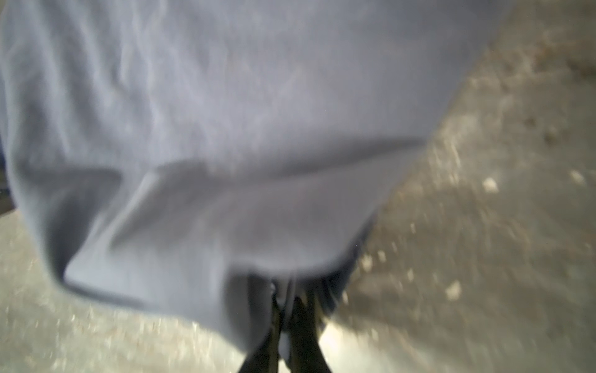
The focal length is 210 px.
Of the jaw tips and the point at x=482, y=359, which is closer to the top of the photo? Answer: the jaw tips
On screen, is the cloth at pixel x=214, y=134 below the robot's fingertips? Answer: no
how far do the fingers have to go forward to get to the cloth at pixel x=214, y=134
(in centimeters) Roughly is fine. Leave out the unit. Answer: 4
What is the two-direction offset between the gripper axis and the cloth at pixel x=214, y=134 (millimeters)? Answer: 35 to the left, 62 up
